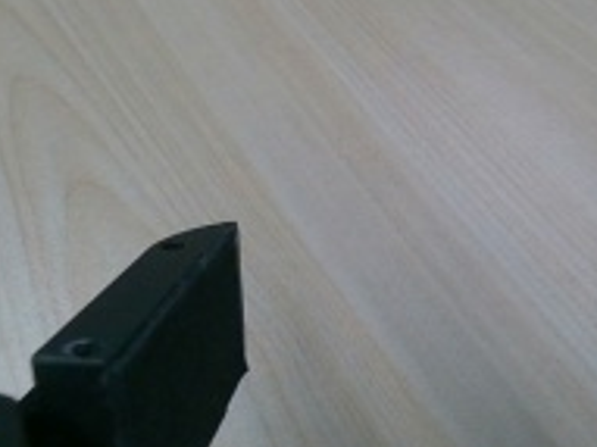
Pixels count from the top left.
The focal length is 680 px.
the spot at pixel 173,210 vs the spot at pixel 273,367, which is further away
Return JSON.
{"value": "spot at pixel 173,210"}
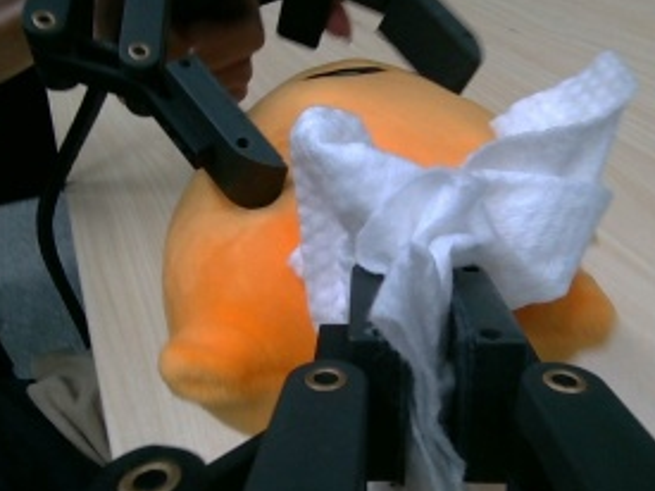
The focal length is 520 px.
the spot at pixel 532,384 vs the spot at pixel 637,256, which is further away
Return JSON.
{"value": "spot at pixel 637,256"}
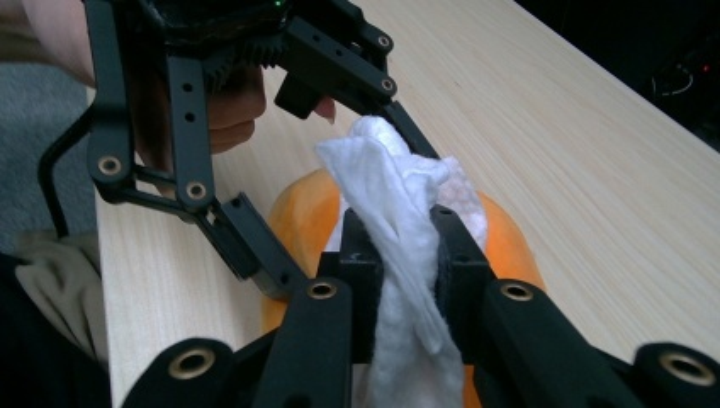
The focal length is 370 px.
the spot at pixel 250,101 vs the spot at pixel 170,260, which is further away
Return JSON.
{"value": "spot at pixel 170,260"}
